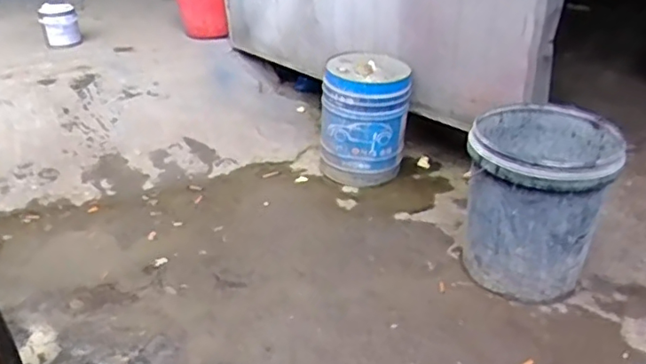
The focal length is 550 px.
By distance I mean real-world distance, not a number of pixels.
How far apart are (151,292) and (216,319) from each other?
0.663ft

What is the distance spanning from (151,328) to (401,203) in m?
0.885

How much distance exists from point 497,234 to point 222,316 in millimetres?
636

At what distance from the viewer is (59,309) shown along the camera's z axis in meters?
1.269

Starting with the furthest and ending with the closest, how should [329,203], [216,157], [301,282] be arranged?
[216,157] > [329,203] > [301,282]

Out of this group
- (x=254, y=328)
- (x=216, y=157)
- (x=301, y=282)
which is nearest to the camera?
(x=254, y=328)

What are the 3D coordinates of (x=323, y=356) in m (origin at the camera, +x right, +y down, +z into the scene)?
(0.001, 0.362, 1.135)

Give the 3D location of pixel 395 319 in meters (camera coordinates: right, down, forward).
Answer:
(0.160, 0.302, 1.204)

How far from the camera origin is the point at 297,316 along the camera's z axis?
1.220m

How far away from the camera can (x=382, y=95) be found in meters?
1.585

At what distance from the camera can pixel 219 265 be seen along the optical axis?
1413mm

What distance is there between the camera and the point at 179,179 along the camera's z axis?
1791 mm

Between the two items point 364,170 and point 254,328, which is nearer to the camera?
point 254,328

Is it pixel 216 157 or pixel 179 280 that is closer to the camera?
pixel 179 280

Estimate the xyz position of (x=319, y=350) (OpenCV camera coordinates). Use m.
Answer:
(-0.007, 0.354, 1.150)

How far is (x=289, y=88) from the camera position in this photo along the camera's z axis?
2.469 m

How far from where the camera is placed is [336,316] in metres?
1.234

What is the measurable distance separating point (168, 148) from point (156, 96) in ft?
1.167

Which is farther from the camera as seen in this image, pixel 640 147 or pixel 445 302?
pixel 640 147

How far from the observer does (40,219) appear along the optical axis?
1.628 meters

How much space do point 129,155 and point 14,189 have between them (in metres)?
0.370

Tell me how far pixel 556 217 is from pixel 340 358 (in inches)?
20.89

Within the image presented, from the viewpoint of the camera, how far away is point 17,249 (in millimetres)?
1479
